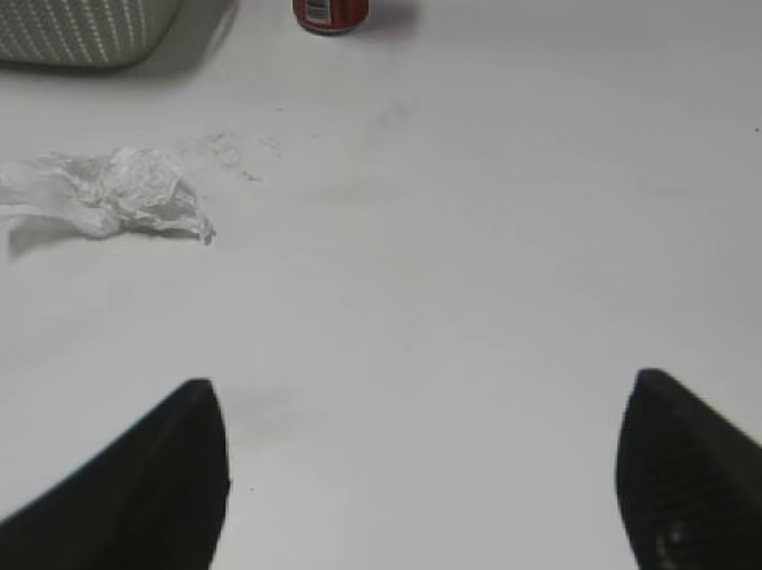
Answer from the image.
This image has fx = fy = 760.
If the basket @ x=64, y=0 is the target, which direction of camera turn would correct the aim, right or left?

left

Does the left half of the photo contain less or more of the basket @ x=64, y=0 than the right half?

more

